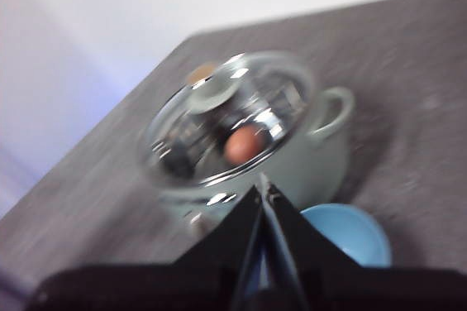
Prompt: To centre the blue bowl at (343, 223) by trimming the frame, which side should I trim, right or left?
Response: Left.

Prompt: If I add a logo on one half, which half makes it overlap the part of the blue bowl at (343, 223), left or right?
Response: Right.

